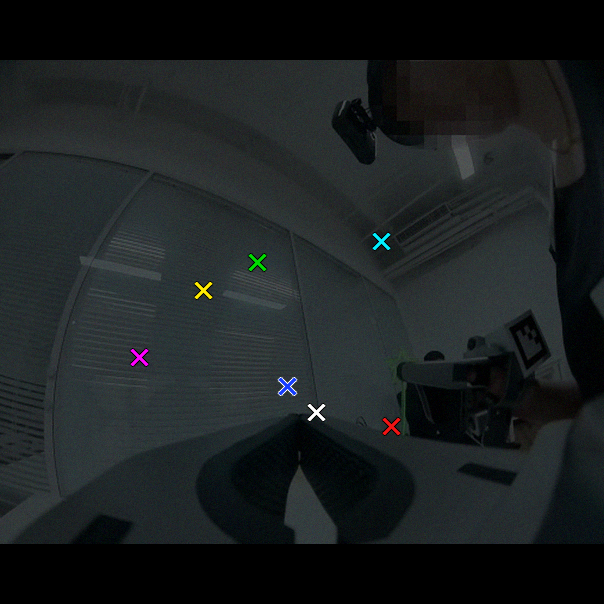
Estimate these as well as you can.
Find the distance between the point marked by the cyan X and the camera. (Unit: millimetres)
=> Its depth is about 3104 mm.
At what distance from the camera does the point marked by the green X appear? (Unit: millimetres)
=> Estimated at 1087 mm.
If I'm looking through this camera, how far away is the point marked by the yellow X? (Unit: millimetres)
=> I'd estimate 765 mm.
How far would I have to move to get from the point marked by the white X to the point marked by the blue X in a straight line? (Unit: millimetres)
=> roughly 215 mm
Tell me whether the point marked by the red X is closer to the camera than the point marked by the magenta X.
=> no
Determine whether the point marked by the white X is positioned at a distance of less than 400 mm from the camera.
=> no
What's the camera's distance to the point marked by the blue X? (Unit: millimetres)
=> Estimated at 810 mm.
